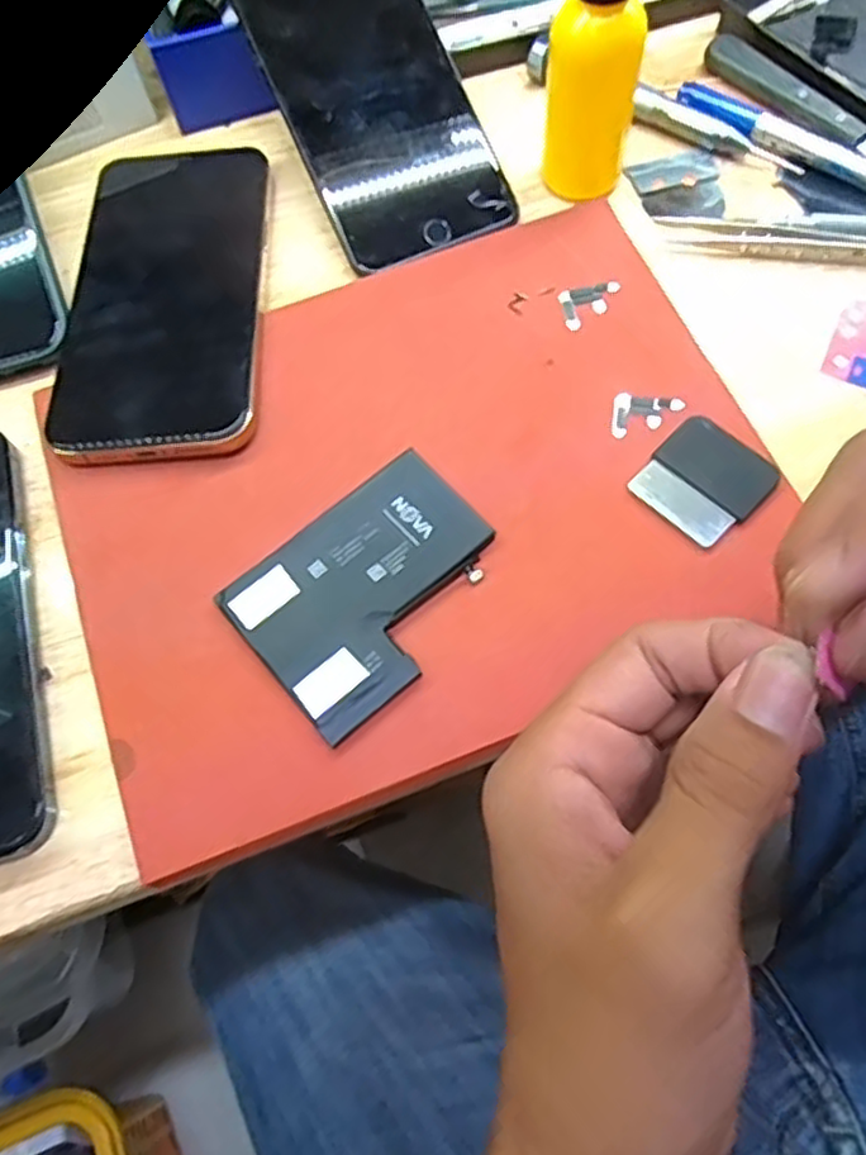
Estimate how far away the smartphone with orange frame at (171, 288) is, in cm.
31.7
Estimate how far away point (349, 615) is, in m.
0.27
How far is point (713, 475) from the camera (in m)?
0.28
